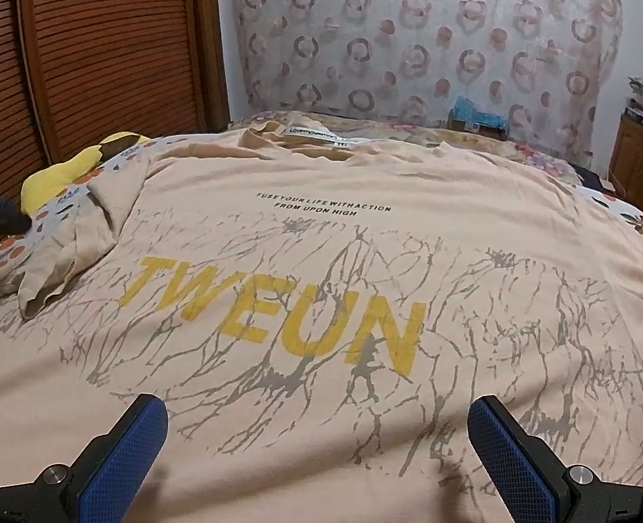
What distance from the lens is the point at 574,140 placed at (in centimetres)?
162.1

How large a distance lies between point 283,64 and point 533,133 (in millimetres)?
1531

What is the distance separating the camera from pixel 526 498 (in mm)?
66

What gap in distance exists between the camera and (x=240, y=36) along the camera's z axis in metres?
1.935

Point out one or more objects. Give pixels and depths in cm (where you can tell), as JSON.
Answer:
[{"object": "peach T-shirt", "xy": [320, 261]}, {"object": "patterned curtain", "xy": [413, 17], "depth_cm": 160.1}, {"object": "wooden slatted doors", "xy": [100, 17]}]

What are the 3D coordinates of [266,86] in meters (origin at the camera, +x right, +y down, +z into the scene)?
(-0.342, -1.130, 2.103)

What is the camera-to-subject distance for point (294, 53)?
6.332ft

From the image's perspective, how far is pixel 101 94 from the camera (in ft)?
2.896

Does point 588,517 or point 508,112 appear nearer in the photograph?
point 588,517

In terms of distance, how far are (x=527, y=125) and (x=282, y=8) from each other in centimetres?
156.9

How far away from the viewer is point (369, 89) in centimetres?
193.2

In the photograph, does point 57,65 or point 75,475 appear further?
point 57,65

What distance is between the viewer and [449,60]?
1680 millimetres

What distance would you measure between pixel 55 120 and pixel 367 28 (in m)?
1.659

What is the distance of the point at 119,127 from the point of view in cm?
99.7

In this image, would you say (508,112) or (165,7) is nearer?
(165,7)

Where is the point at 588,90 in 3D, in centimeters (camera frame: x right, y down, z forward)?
(148.0, -100.4, 143.1)

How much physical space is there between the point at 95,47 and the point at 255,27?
4.526 ft
